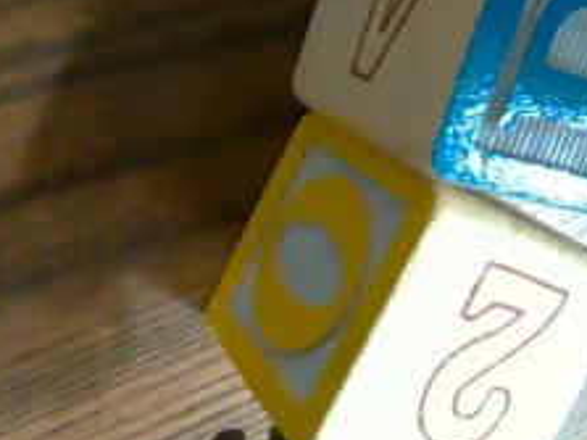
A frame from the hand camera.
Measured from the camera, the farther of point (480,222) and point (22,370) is point (22,370).
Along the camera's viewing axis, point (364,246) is 8.4 cm out.
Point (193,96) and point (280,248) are 2.0 cm apart.
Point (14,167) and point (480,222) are 5.0 cm apart.
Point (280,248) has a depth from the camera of 9.4 cm.
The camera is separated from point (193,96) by 9.8 cm.
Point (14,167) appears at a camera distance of 9.2 cm.
